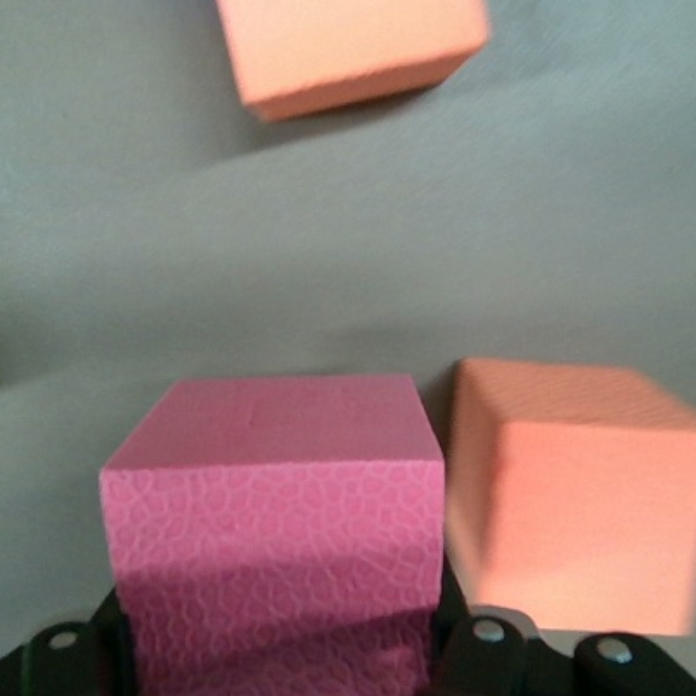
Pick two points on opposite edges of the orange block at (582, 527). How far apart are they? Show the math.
True size ≈ 8.4 cm
Edges: (576, 629), (593, 365)
Apparent size = sqrt((593 - 576)^2 + (629 - 365)^2) = 265 px
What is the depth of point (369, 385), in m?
0.169
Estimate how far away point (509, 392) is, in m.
0.198
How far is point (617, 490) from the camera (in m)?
0.178
